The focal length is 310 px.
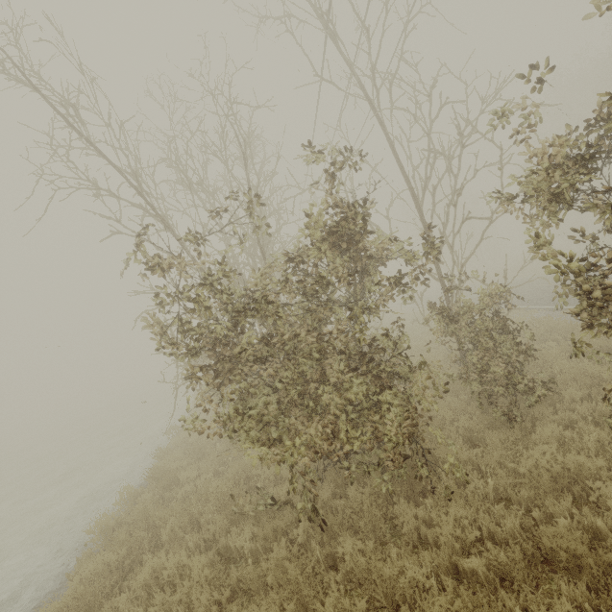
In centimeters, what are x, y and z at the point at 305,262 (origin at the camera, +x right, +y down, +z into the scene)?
(-1, -69, 488)

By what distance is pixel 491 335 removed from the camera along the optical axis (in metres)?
6.16

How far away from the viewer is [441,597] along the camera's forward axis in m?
3.02

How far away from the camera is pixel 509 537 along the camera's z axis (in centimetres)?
361

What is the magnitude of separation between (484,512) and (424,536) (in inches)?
36.7

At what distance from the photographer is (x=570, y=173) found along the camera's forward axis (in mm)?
3374

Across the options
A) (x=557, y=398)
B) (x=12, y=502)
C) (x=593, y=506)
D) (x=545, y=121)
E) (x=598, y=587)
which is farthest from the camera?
(x=545, y=121)

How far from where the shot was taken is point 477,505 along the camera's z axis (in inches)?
172

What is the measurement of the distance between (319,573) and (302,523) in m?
0.66

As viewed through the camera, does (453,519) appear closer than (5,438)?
Yes

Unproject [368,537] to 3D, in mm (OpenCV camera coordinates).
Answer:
(966, 3575, 4739)

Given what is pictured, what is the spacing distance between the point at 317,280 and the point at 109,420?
27.3 metres

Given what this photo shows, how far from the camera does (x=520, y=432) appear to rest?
18.3 ft

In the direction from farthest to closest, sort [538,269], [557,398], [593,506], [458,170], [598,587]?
1. [538,269]
2. [458,170]
3. [557,398]
4. [593,506]
5. [598,587]

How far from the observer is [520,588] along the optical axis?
3.37m

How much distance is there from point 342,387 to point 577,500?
11.7 ft

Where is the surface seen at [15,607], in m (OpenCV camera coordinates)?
(-5.89, 6.13, 6.25)

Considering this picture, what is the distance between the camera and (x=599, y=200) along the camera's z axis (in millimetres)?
3574

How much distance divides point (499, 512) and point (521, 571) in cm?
76

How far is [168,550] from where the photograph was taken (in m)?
5.90

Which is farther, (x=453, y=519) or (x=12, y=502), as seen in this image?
(x=12, y=502)

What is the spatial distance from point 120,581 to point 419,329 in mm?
15478

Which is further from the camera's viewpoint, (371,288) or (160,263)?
(160,263)
